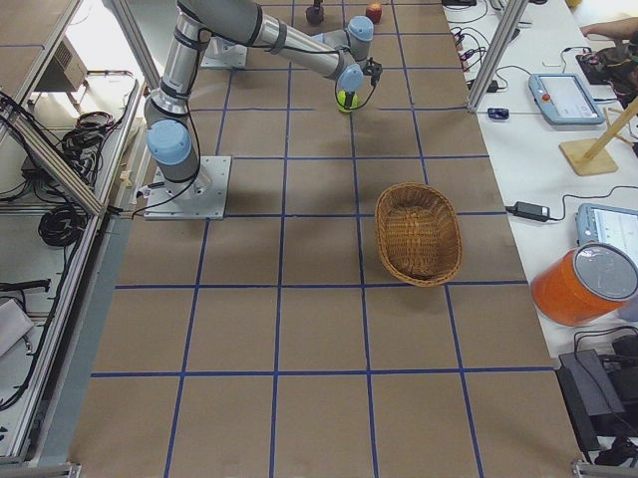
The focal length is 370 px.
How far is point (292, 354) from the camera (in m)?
0.969
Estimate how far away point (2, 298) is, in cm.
172.6
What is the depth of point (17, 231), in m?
1.905
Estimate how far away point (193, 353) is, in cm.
97.4
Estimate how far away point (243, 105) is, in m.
1.434
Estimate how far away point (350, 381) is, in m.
0.933
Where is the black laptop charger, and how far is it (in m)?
(538, 212), 1.247 m
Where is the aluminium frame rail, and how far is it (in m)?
(14, 125), 1.426 m
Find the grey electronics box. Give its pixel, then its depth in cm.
(67, 72), 220.1 cm
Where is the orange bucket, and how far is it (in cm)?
(589, 282), 92.0 cm
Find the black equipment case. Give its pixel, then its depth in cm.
(599, 391), 90.2 cm
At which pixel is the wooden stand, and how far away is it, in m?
(594, 155), 1.363 m
